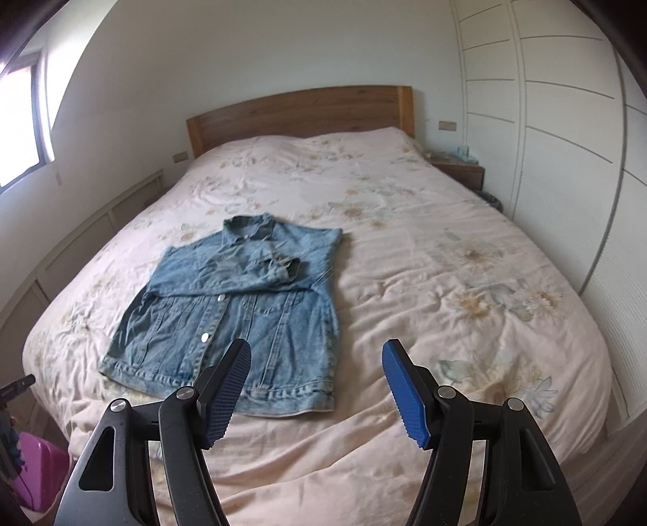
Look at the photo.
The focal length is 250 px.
**Question:** For the spot at (371, 119) and the spot at (188, 218), how much farther from the camera is the first, in centimeters? Number only.
**Answer:** 71.2

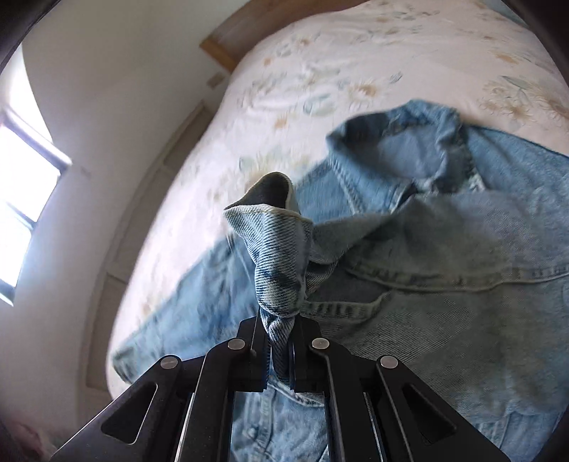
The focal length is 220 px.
**Question:** For the spot at (246, 100) and the spot at (160, 262), how much farther from the camera is the first, in centimeters? Number only.
**Answer:** 26.7

